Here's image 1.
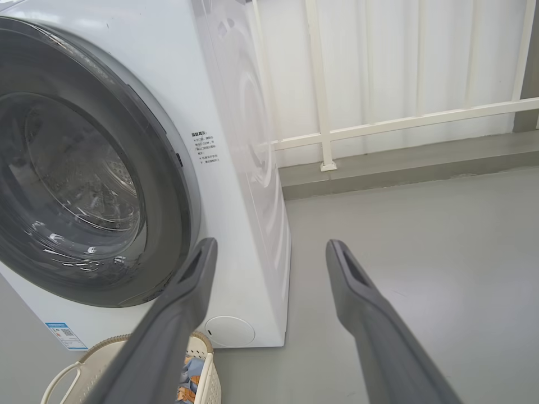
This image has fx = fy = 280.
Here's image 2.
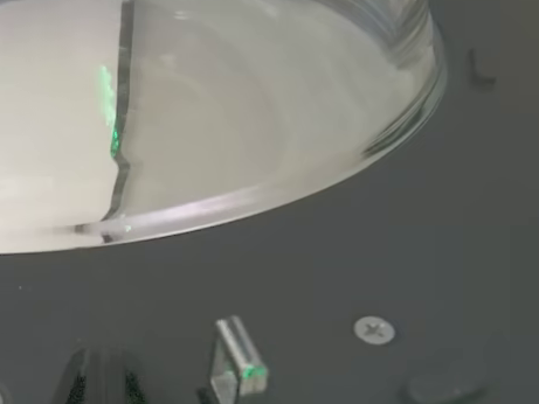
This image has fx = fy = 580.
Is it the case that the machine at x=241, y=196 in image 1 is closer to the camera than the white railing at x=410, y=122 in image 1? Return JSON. {"result": true}
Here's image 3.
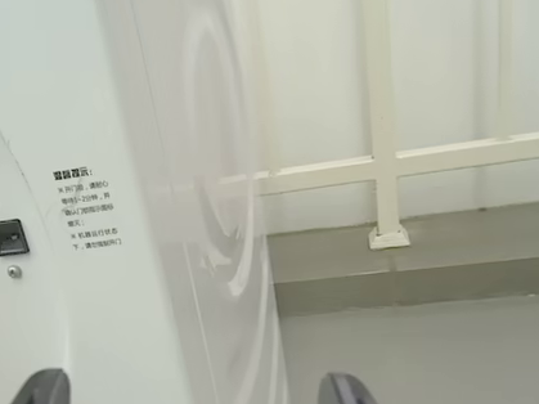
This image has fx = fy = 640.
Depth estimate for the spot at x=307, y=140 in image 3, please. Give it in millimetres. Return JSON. {"result_mm": 1192}
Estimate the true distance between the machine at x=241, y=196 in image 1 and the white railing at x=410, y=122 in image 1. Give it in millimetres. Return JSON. {"result_mm": 1000}
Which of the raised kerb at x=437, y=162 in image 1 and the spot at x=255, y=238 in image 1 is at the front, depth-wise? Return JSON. {"result": "spot at x=255, y=238 in image 1"}
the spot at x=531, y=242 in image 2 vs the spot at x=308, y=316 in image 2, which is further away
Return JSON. {"result": "spot at x=531, y=242 in image 2"}
